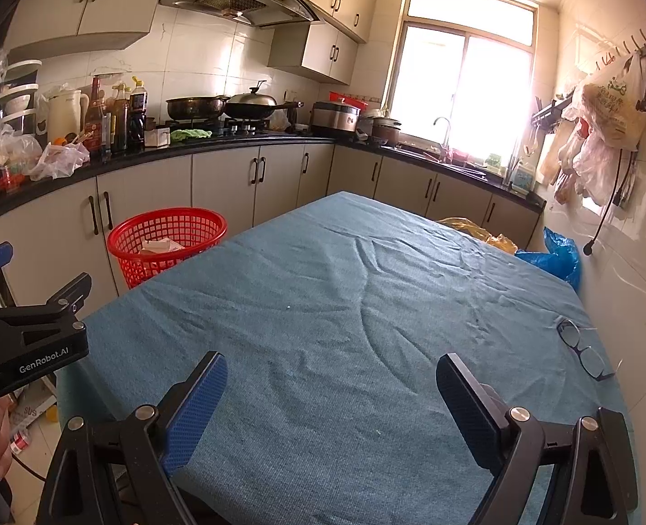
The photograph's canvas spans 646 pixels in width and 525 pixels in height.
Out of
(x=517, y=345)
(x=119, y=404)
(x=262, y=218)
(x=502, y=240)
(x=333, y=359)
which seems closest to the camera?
(x=119, y=404)

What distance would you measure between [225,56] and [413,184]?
144.8cm

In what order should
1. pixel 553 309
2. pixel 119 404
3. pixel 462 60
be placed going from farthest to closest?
1. pixel 462 60
2. pixel 553 309
3. pixel 119 404

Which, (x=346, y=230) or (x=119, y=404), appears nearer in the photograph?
(x=119, y=404)

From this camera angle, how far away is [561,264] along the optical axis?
71.1 cm

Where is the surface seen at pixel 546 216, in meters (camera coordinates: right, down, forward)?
(1.244, -0.276, 1.173)

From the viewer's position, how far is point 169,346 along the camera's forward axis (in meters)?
0.215

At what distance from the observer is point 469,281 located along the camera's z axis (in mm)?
425

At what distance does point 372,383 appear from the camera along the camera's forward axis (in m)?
0.224

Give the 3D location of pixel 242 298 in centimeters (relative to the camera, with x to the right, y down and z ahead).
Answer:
(-8.8, 3.8, 29.4)

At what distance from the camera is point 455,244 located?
568 mm

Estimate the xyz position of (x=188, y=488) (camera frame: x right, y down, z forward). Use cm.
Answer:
(-8.7, 13.9, 11.5)

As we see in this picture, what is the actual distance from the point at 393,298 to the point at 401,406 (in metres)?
0.160

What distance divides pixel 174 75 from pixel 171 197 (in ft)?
2.659

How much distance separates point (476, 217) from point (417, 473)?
166.4 centimetres

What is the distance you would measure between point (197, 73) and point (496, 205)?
1.912 m

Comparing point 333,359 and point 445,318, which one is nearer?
point 333,359

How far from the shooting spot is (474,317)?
13.21 inches

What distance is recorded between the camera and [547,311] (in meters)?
0.387

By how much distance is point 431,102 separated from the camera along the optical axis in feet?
6.179

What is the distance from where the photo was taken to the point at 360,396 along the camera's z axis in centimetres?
20.9

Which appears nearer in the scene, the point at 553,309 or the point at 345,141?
the point at 553,309

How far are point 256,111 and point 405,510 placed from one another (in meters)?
1.619
